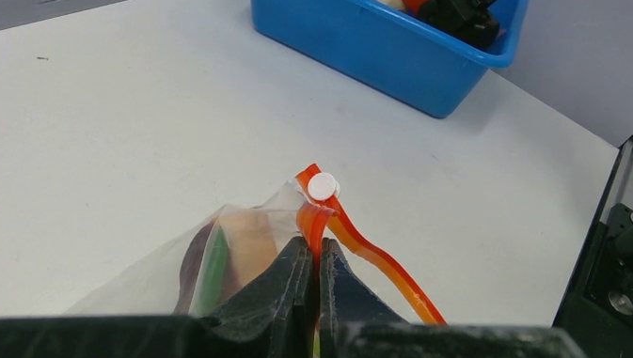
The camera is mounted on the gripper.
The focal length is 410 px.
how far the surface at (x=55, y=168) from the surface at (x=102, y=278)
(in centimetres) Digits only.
13.3
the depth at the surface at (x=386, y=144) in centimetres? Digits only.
53.1
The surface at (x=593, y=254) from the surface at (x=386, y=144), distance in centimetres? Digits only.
28.8
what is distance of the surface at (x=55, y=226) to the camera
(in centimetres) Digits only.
36.1
